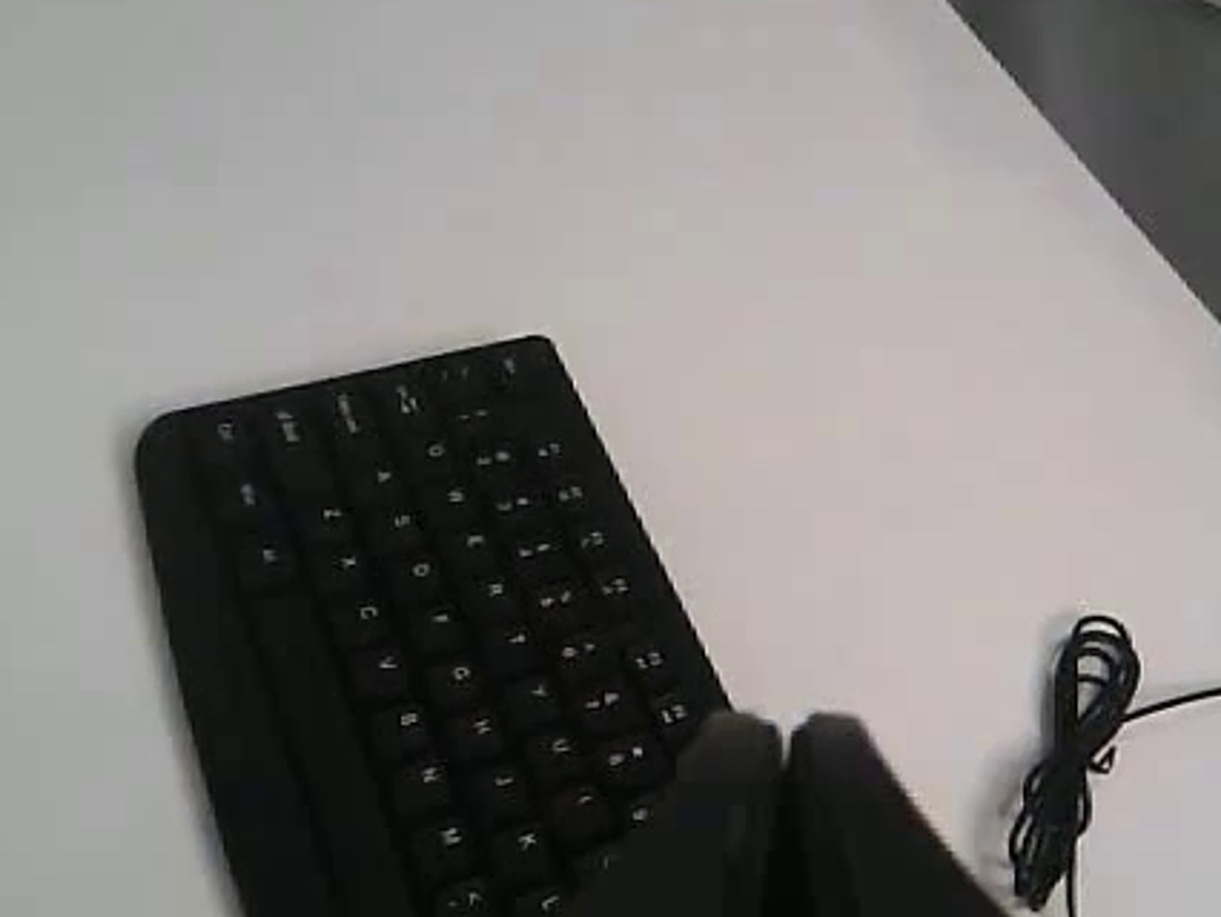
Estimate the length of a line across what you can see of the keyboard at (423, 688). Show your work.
Actual size ≈ 14.5 cm
Edges: (203, 762), (678, 603)
Size in pixels = √((678 - 203)² + (762 - 603)²) = 501 px
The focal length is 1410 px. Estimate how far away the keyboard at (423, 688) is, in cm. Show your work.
Depth = focal length × actual size / size in pixels = 1410 × 14.5 / 501 = 40.8 cm
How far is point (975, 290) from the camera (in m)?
0.588
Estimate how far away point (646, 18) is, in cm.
64.1
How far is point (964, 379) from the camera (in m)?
0.558
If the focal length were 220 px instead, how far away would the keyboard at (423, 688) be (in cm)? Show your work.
Depth = focal length × actual size / size in pixels = 220 × 14.5 / 501 = 6.4 cm
